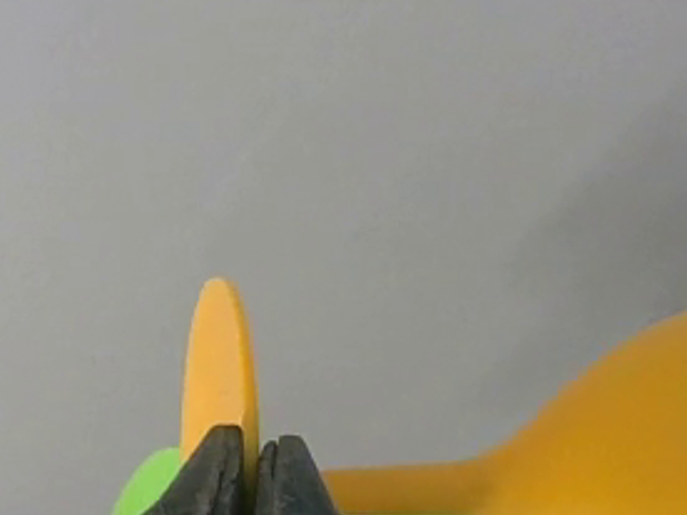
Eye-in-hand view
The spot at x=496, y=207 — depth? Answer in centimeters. Around 48.6 centimeters.
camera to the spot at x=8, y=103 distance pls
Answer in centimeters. Around 37.9 centimeters.
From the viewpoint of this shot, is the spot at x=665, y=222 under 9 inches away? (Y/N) N.
